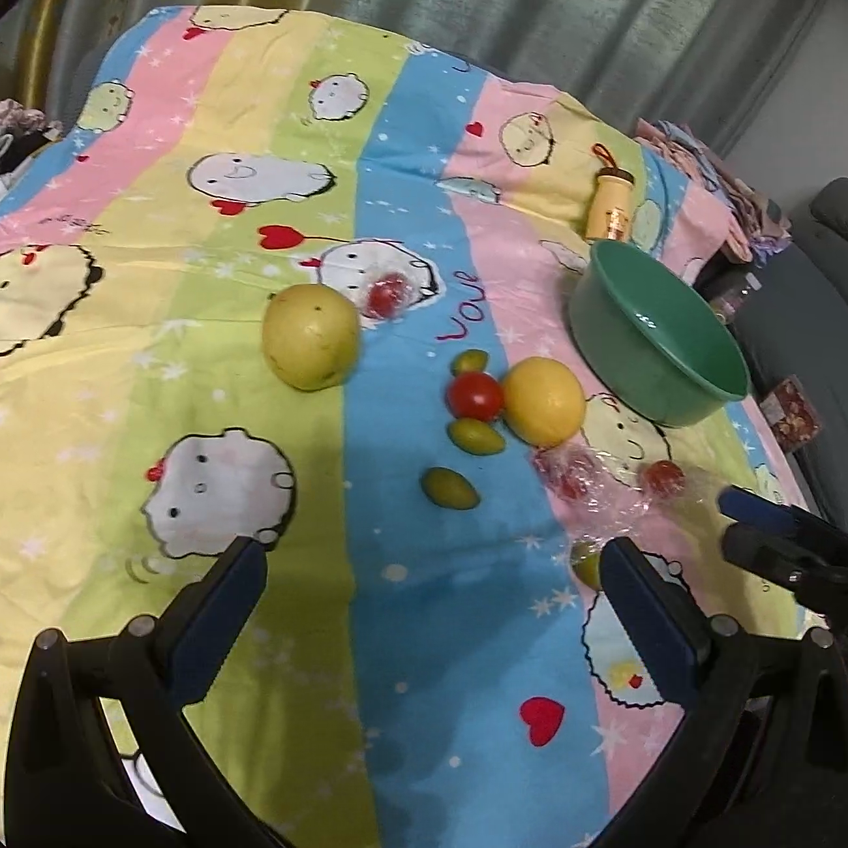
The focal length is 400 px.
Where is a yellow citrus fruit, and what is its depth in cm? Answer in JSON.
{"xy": [543, 393], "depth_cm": 22.7}
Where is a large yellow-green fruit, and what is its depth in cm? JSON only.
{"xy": [311, 328], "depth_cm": 18.5}
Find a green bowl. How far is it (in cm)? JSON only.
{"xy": [644, 331], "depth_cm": 26.2}
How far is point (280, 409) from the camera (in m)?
0.201
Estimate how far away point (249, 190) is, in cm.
31.3
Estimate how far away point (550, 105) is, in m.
0.432
